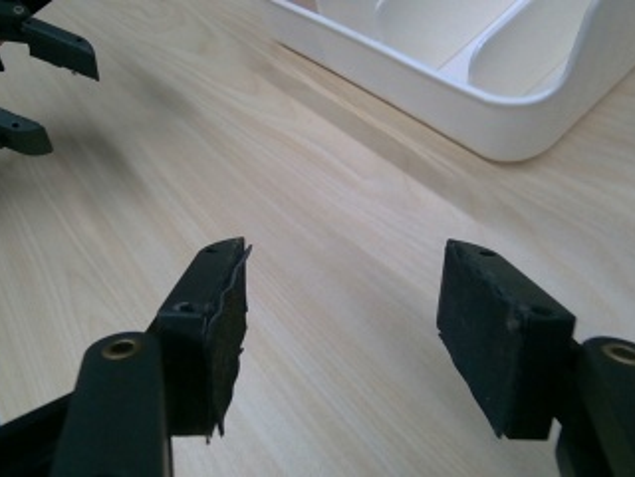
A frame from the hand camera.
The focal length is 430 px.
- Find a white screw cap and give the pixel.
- White screw cap not found.
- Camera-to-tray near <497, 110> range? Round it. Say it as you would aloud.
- Eighteen centimetres.
